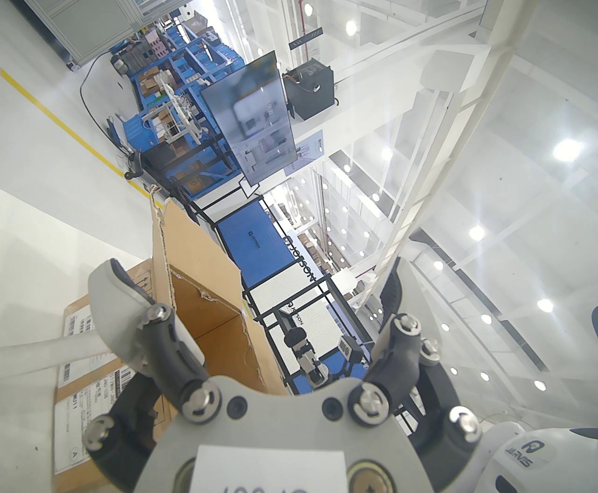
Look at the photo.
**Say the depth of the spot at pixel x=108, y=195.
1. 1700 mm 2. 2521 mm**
1.

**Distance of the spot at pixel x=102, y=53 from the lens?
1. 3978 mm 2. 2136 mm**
2.

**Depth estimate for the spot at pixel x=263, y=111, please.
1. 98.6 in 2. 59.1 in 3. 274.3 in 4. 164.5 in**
1.

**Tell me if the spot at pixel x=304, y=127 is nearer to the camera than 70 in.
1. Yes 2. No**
2.

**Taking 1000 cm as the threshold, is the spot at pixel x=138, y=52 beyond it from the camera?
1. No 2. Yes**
1.

